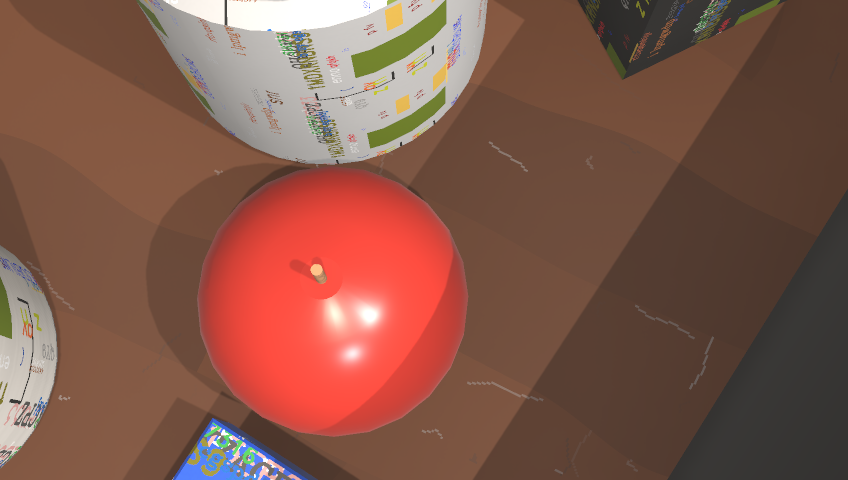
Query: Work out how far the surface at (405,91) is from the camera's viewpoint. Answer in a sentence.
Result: The camera is 10.9 in from the surface at (405,91).
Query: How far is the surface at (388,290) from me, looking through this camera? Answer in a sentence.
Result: It's roughly 10.0 in from the lens.
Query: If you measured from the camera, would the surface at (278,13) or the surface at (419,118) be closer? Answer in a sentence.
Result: The nearer one is the surface at (278,13).
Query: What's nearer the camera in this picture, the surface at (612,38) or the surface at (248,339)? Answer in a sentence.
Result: That would be the surface at (248,339).
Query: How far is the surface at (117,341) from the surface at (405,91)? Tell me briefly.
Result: Close to 4.2 in.
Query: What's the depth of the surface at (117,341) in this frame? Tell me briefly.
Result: 12.2 in, roughly.
